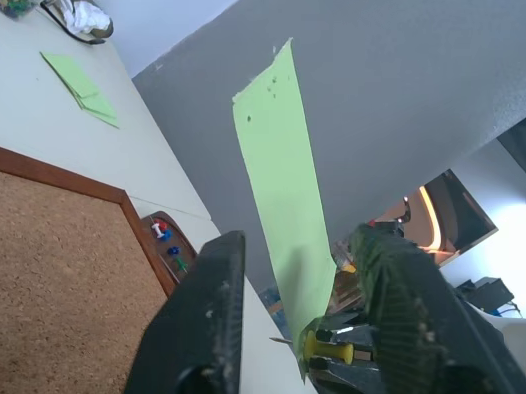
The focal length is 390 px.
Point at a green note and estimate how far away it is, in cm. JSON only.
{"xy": [270, 121], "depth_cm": 11.0}
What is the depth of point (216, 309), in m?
0.07
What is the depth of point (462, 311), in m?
0.06
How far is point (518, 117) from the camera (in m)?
0.91
